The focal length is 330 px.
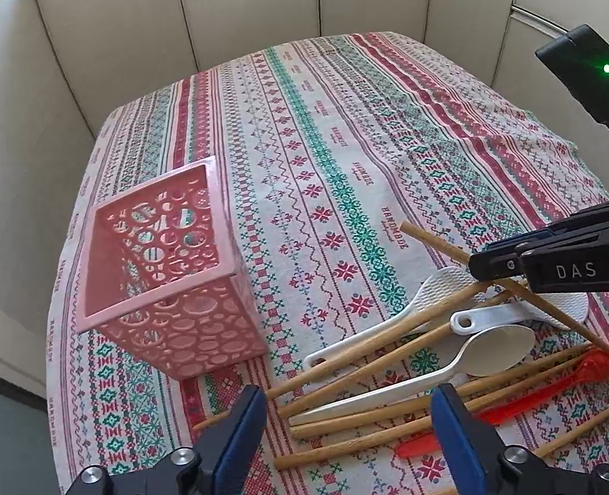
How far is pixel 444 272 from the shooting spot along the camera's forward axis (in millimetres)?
222

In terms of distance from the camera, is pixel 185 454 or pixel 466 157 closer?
pixel 185 454

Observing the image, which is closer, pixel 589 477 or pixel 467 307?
pixel 589 477

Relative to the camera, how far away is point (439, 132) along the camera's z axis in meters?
0.343

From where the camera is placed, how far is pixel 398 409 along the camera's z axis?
0.562 feet

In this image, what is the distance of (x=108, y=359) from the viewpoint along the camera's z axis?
214 mm

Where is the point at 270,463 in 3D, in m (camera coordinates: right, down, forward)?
(-0.023, 0.123, 0.164)

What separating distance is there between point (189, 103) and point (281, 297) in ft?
1.195

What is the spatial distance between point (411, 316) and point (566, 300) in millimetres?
136

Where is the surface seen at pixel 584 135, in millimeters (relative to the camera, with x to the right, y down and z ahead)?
(664, -321, 578)

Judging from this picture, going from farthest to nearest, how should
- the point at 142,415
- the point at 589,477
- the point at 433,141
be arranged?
the point at 433,141 → the point at 142,415 → the point at 589,477

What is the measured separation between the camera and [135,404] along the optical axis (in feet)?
0.629

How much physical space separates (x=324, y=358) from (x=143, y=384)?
13.0cm

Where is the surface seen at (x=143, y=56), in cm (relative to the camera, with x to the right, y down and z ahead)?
(-50.4, -60.0, 81.3)

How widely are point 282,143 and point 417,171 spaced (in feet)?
0.474

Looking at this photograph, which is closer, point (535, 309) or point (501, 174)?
point (535, 309)

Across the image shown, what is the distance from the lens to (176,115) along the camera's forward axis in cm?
42.8

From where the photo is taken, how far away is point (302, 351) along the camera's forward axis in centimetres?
20.5

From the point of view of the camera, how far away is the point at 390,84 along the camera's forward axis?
42.1 centimetres

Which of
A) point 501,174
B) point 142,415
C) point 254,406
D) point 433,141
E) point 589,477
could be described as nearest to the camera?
point 589,477

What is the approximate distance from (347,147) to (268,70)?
10.24 inches

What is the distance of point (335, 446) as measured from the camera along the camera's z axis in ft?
0.535

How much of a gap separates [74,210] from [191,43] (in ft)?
2.542
